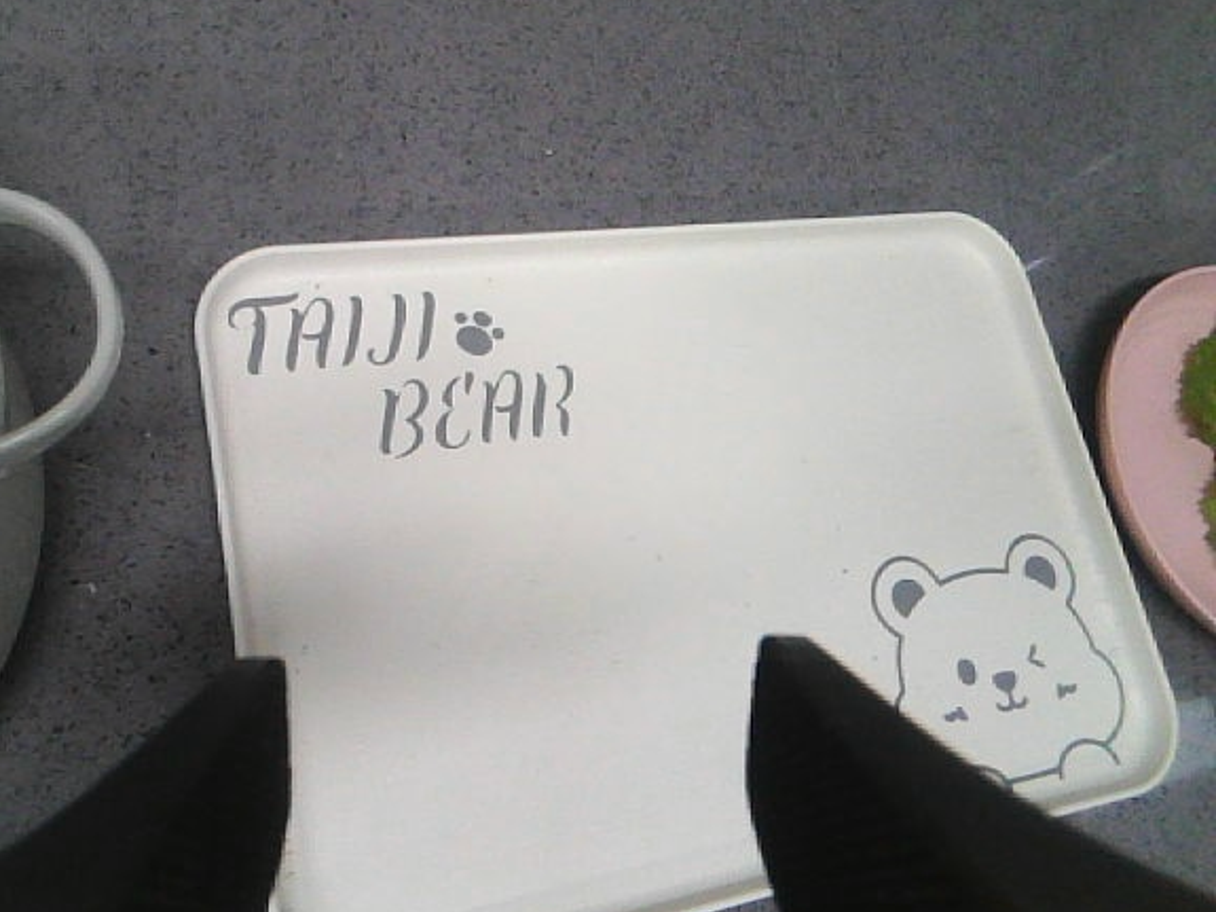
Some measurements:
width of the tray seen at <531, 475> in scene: 264mm
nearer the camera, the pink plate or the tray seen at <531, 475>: the tray
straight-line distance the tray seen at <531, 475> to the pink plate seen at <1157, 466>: 304mm
